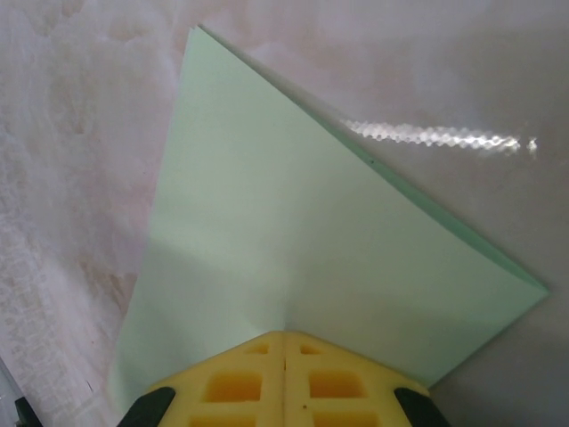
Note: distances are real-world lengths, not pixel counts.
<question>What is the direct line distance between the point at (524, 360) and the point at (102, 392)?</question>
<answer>approx. 235 millimetres</answer>
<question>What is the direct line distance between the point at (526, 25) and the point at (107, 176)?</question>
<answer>approx. 142 millimetres</answer>
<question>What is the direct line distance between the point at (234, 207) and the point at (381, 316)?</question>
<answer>approx. 47 millimetres</answer>
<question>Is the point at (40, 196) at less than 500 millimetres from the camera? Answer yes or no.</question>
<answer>yes</answer>
